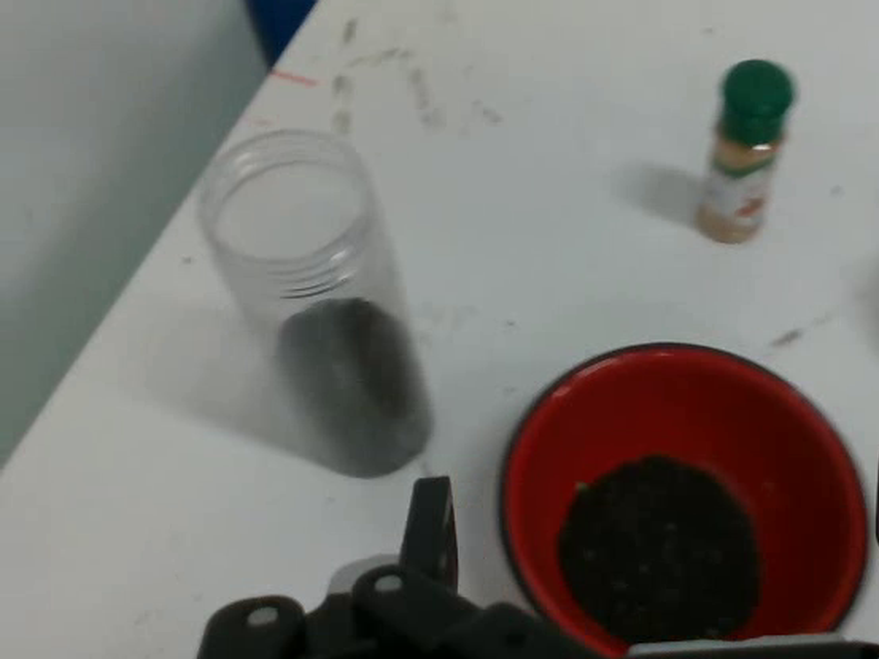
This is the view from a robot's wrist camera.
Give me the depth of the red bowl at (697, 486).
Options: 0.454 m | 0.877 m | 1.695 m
0.454 m
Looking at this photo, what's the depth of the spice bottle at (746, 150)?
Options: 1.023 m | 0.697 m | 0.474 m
0.474 m
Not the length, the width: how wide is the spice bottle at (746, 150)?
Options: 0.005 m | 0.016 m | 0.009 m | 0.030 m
0.030 m
